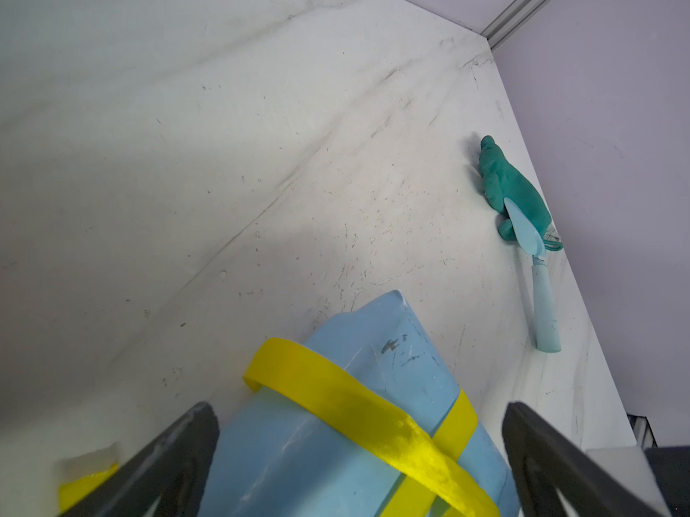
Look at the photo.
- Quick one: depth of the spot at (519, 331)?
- 346 millimetres.
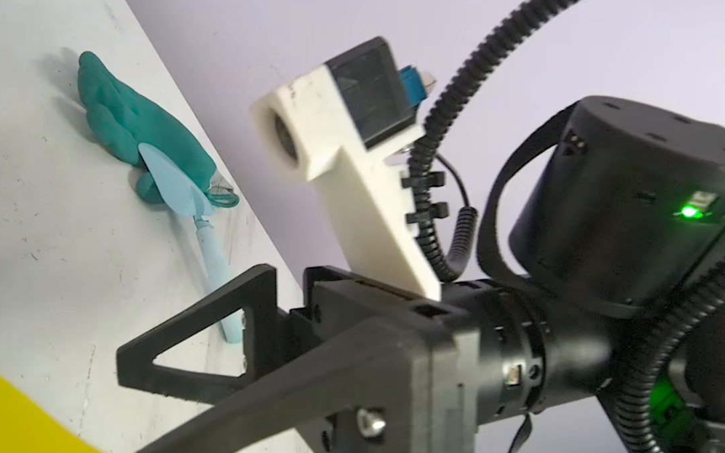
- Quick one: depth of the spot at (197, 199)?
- 401 millimetres.
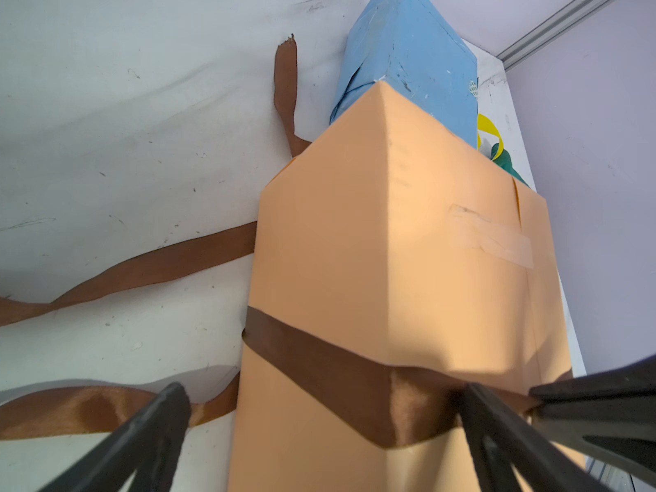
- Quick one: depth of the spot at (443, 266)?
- 107 millimetres.
